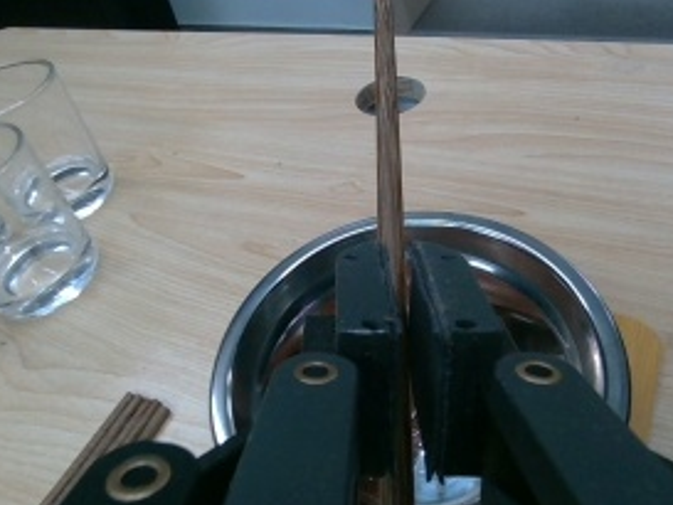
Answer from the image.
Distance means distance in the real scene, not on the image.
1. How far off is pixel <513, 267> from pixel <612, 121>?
16.7 cm.
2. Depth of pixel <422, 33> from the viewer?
164.3 cm.
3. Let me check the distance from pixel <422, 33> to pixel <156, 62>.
132.4 cm.
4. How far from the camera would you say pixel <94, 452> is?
23.1 cm.
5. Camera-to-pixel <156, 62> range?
49.7 cm.
